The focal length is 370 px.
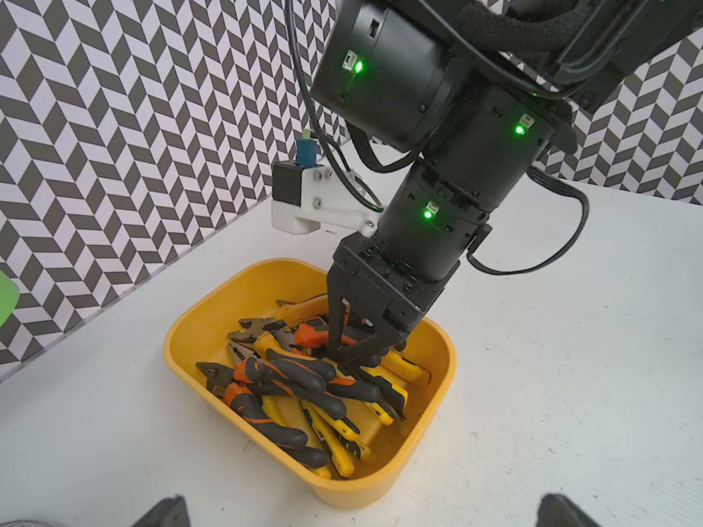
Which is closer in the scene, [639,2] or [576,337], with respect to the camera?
[639,2]

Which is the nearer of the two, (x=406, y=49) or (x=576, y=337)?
(x=406, y=49)

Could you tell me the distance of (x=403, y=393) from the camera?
334 millimetres

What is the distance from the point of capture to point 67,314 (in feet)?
1.48

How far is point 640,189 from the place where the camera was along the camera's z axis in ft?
2.14

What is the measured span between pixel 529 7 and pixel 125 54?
1.478ft

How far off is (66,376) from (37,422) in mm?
52

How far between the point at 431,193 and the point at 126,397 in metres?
0.36

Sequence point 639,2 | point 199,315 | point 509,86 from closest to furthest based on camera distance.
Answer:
point 639,2 < point 509,86 < point 199,315

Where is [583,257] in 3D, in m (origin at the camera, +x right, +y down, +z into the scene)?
(0.297, -0.006, 0.494)

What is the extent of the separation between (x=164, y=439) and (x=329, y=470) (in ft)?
0.53

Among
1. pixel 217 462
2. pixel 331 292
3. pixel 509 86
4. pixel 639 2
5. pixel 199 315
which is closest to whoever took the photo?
pixel 639 2

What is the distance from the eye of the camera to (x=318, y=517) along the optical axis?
0.904ft

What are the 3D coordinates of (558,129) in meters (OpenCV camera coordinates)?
(0.103, -0.062, 0.196)

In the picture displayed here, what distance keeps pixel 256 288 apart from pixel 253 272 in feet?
0.06

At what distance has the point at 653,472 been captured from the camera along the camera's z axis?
296mm

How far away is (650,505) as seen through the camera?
277 millimetres

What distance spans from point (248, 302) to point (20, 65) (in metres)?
0.32

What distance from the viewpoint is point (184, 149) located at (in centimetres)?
53.0

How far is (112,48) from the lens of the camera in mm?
429

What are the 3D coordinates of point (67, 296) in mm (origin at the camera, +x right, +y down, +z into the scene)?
(-355, 40, 445)

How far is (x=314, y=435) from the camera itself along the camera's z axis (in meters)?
0.31

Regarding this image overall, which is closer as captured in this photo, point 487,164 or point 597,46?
point 597,46
